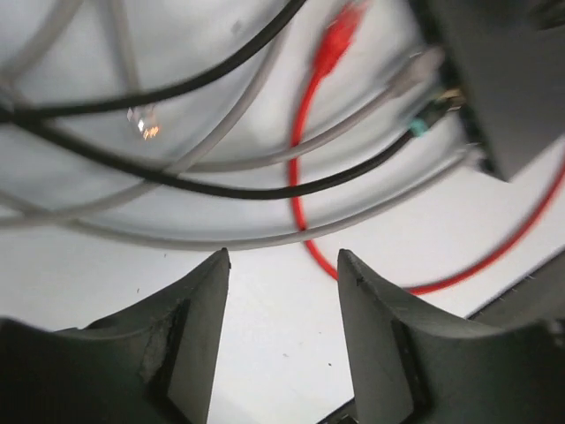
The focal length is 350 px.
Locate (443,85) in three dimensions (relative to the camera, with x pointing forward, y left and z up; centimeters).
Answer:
(21.0, -9.7, 8.0)

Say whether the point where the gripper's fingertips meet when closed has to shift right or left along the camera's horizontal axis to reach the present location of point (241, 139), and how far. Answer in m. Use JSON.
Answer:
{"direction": "left", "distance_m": 0.023}

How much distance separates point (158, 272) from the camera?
210 millimetres

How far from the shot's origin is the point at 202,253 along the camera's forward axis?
21.3 centimetres

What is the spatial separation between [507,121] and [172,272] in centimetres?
22.5

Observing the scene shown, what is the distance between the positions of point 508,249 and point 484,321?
0.264 ft

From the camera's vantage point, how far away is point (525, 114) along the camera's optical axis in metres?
0.21

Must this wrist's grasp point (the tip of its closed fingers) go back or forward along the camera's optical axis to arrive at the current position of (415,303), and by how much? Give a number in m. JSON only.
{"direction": "back", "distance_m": 0.063}

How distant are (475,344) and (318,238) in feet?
0.63

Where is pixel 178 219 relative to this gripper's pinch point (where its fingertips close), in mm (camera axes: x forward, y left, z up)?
(51, 60, 15)

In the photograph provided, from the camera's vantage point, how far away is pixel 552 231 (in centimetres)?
30.3

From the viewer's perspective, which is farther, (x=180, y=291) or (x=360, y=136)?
(x=360, y=136)

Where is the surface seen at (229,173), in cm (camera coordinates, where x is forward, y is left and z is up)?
(19.7, 3.2, 2.4)

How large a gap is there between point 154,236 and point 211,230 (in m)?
0.03

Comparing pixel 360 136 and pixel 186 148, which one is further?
pixel 360 136

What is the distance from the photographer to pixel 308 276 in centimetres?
24.5

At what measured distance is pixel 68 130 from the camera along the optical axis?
6.49 inches

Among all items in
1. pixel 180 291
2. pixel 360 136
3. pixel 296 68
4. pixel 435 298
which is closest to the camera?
pixel 180 291

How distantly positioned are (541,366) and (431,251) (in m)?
0.25

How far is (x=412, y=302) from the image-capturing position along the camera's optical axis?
88 millimetres

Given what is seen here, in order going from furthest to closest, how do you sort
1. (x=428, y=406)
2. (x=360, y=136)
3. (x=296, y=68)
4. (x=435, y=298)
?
(x=435, y=298) > (x=360, y=136) > (x=296, y=68) > (x=428, y=406)

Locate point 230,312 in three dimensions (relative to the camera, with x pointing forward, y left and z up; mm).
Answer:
(238, 38, -67)

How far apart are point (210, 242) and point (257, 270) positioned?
0.04m

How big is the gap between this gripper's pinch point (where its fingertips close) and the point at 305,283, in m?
0.10

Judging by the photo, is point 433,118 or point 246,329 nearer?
point 433,118

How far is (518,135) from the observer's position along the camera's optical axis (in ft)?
0.71

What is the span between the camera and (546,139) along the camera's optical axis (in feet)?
0.73
